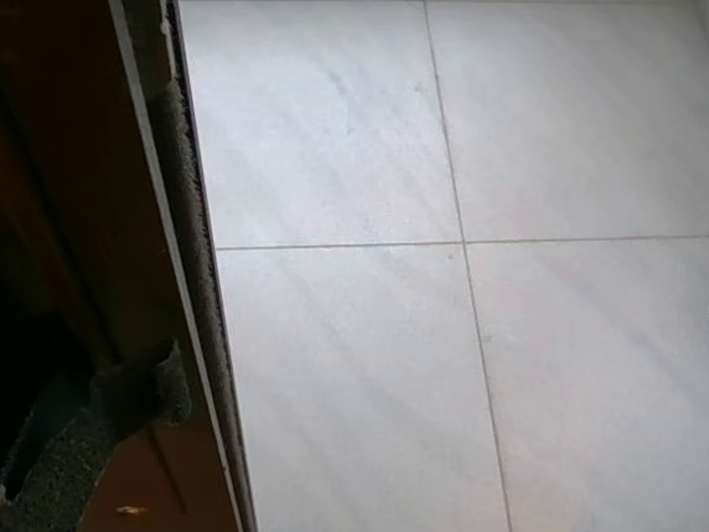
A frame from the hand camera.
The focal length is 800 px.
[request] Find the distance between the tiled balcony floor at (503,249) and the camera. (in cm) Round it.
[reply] It's 144 centimeters away.
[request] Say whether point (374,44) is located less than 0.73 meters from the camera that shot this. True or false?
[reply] false
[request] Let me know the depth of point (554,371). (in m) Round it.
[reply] 1.34 meters.
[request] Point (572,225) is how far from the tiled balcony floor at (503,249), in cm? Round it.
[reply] Looks like 15 centimeters.
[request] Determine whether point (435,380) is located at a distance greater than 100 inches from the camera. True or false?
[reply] false
